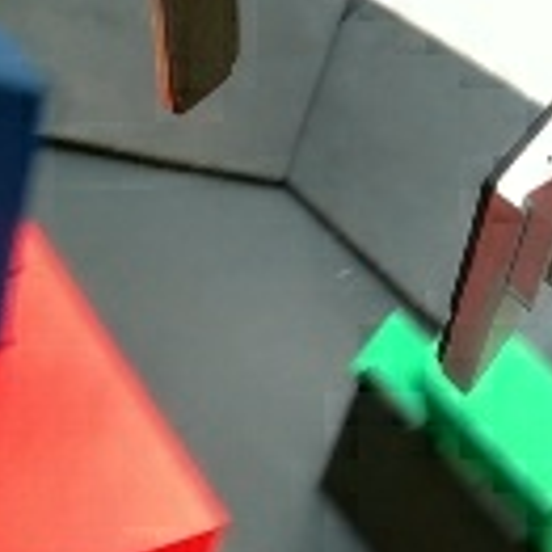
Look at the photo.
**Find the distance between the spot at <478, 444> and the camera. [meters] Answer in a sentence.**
Seen from the camera, the spot at <478, 444> lies at a depth of 0.227 meters.

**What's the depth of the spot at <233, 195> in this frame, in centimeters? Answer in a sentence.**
The spot at <233, 195> lies at roughly 55.2 centimeters from the camera.

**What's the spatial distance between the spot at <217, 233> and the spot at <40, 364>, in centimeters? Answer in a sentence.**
The 3D distance between the spot at <217, 233> and the spot at <40, 364> comes to 29.9 centimeters.

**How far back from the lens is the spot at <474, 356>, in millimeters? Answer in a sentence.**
In this image, the depth of the spot at <474, 356> is roughly 121 millimeters.

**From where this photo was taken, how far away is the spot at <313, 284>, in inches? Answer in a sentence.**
The estimated depth of the spot at <313, 284> from the camera is 19.0 inches.

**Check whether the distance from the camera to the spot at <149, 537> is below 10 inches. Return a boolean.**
True

